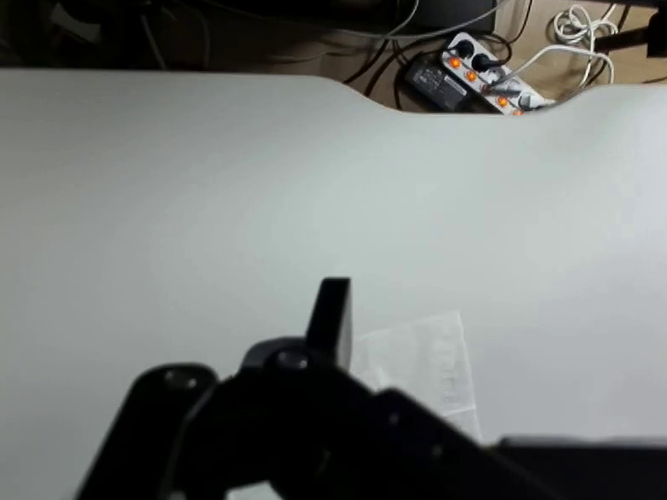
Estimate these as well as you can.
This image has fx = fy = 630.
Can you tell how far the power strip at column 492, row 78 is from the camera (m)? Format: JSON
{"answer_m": 1.232}

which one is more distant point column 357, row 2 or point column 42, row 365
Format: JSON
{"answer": "point column 357, row 2"}

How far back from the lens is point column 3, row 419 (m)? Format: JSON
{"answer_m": 0.573}

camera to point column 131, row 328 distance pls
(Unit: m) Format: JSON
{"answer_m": 0.567}

